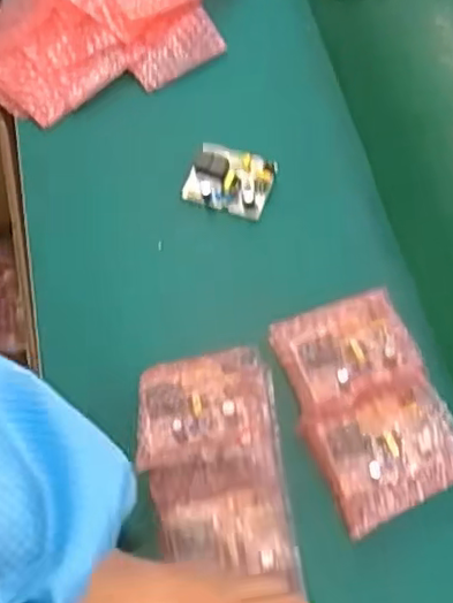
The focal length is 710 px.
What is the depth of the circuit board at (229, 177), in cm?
70.7
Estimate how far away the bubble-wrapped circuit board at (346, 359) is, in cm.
58.6
